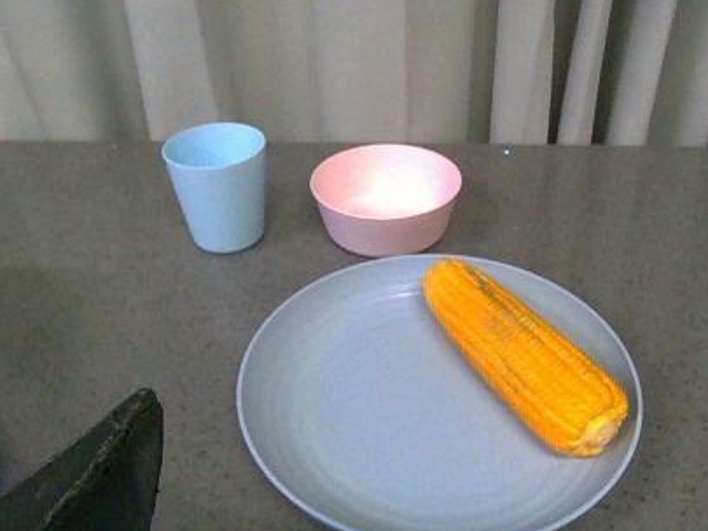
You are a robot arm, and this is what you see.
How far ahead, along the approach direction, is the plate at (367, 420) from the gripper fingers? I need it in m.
Roughly 0.220 m

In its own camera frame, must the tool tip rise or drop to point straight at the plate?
Down

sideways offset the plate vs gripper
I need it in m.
0.022 m to the left

